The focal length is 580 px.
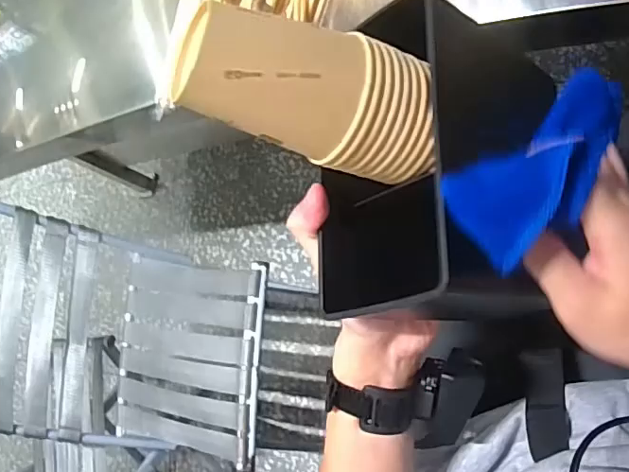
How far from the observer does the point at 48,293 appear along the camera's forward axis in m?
0.882

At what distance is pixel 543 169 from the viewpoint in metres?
0.236

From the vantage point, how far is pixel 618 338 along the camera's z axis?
0.255 m

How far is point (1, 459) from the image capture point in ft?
5.836

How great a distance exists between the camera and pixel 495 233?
0.249 meters

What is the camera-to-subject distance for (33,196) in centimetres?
210.3

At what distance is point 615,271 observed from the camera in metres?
0.247

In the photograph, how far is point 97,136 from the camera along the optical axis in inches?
36.77

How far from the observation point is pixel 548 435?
1.348 feet
